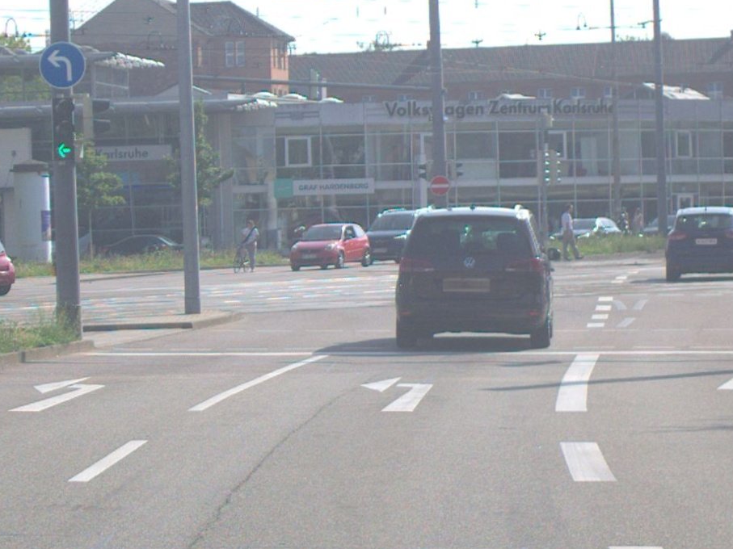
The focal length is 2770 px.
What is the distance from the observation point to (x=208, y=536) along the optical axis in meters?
13.5

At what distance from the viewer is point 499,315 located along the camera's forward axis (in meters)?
32.5

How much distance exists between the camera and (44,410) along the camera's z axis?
22281mm

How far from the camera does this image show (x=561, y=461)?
58.7ft

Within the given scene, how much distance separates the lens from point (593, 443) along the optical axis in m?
19.2

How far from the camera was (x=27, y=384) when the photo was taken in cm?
2552

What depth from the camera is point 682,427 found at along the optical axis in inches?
817

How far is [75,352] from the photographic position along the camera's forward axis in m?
31.5

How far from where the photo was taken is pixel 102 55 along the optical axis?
1398 inches
